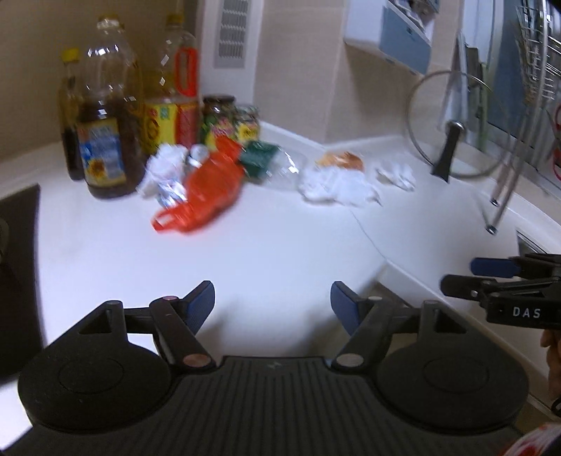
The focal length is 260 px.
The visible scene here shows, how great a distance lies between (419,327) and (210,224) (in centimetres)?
29.9

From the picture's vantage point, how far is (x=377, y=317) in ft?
0.274

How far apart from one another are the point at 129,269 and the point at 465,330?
295 mm

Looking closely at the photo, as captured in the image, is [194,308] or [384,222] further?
[384,222]

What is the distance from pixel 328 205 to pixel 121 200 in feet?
1.085

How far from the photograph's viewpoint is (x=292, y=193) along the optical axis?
429 millimetres

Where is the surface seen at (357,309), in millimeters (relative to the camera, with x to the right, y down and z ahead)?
(36, 36, 102)

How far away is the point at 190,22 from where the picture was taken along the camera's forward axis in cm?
38.2

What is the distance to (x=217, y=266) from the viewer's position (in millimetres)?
279

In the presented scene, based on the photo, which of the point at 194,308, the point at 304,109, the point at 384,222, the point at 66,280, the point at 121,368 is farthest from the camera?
the point at 304,109

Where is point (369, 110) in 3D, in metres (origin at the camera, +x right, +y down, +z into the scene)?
(0.220, -0.260, 0.531)

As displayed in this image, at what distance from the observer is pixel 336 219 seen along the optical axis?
0.382 meters

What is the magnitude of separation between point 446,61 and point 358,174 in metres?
0.591

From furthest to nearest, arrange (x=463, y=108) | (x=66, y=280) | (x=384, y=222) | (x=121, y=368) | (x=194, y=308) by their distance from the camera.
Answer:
1. (x=463, y=108)
2. (x=384, y=222)
3. (x=66, y=280)
4. (x=194, y=308)
5. (x=121, y=368)

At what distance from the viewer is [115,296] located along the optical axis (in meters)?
0.224

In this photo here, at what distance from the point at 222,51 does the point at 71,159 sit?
37.7cm

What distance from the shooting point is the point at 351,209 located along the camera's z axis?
1.349 feet

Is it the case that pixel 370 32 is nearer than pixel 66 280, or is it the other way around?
pixel 66 280

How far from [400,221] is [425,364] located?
0.390m

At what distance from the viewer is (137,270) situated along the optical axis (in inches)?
10.13

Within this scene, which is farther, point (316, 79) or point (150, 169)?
point (316, 79)

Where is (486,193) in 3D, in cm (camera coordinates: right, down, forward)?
(66.1, -9.3, 60.8)

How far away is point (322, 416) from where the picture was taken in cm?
4.2
